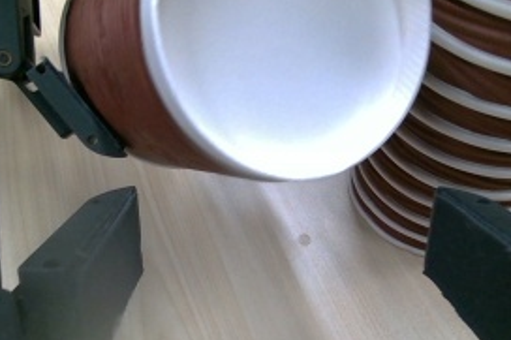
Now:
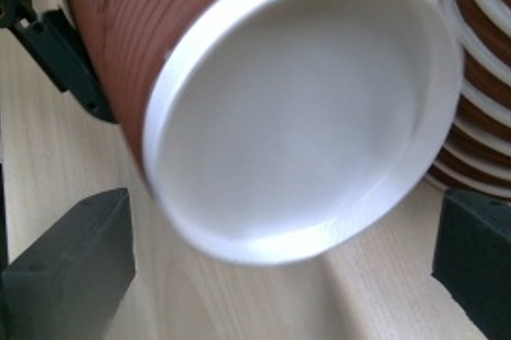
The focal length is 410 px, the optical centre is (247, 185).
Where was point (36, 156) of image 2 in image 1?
[32, 245]
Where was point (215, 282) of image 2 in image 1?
out of view
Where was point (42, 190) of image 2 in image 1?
hidden
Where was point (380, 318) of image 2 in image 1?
out of view
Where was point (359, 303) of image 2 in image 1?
out of view
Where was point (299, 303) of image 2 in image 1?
out of view
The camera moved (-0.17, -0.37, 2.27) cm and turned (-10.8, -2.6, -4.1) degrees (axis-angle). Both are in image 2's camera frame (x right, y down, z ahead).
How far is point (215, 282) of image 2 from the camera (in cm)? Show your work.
Same point in image 1: out of view, so can't triangulate
Estimated depth ≈ 16.9 cm
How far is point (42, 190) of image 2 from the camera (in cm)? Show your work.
Same point in image 1: hidden, so can't triangulate
Estimated depth ≈ 19.1 cm
